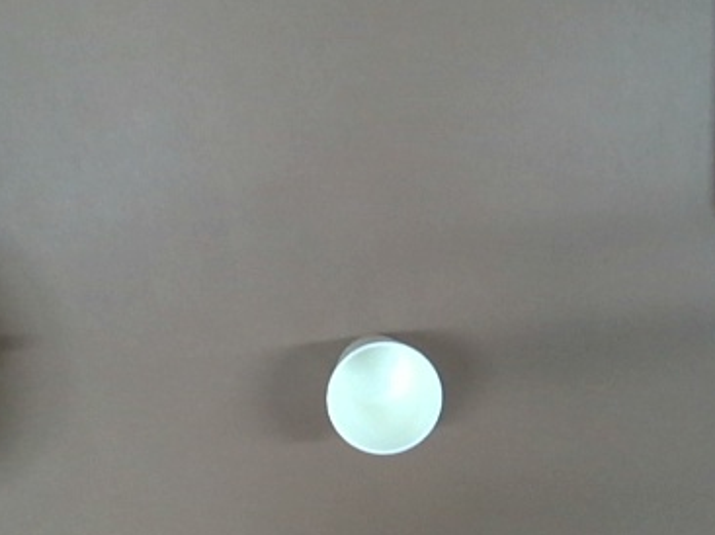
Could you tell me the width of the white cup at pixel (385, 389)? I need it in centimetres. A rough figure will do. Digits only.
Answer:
8
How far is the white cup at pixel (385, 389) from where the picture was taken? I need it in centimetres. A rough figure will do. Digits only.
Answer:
51
